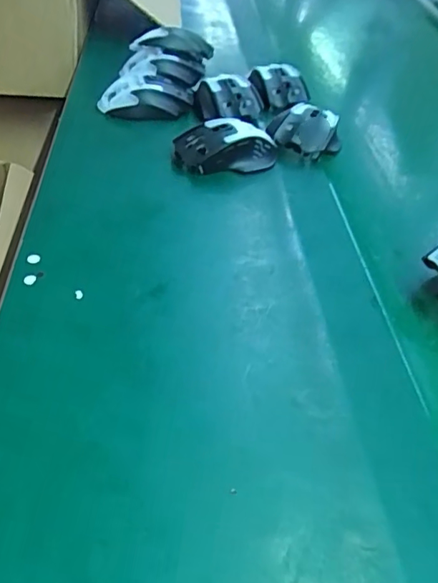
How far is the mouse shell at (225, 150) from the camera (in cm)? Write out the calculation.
Edges: (173, 148), (277, 146)
Actual size ≈ 11.3 cm
Apparent size = √((277 − 173)² + (148 − 146)²) = 104 px
Focal length ≈ 520 px
Depth = focal length × actual size / apparent size = 520 × 11.3 / 104 = 56.5 cm
